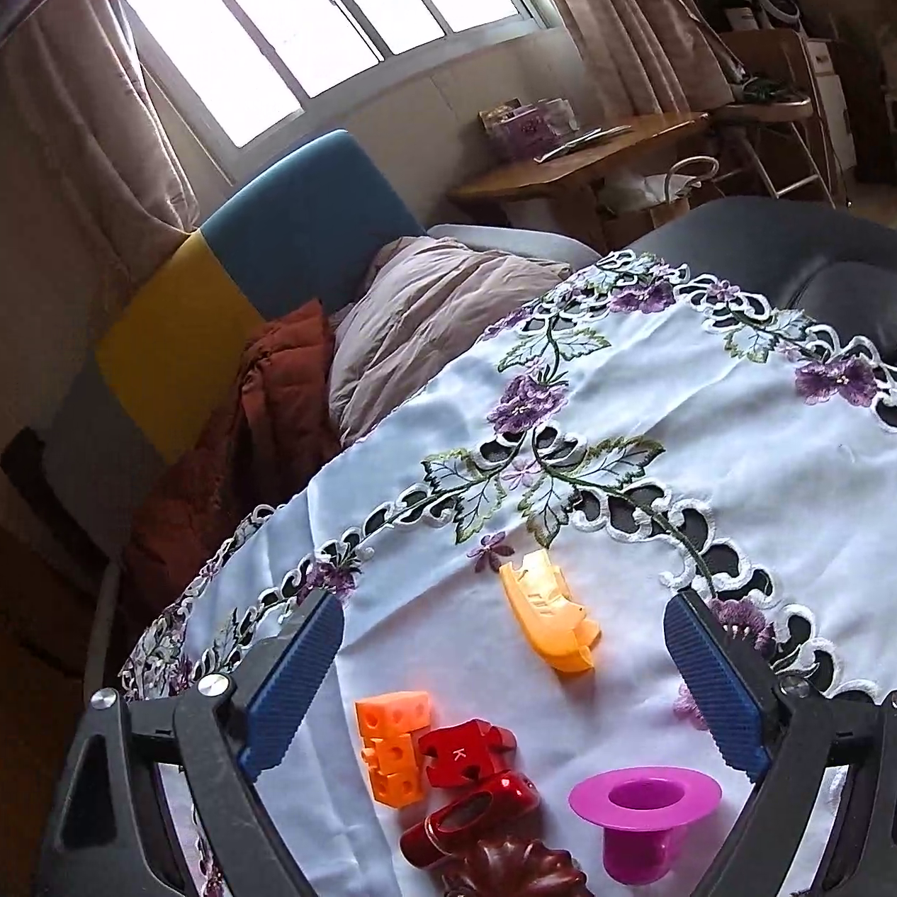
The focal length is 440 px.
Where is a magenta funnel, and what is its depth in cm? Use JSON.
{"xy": [645, 827], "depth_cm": 9.8}
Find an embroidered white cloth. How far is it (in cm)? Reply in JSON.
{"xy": [653, 425], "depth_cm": 26.6}
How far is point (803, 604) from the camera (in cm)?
15.9
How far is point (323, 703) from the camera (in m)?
0.244
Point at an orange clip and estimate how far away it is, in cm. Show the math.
Pixel: (559, 626)
Edge pixels: (523, 632), (572, 599)
Size in pixels = sqrt((572 - 523)**2 + (632 - 599)**2) = 59 px
Actual size ~ 2.8 cm
Depth = focal length * actual size / size in pixels = 440 * 2.8 / 59 = 20.9 cm
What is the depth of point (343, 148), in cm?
68.7
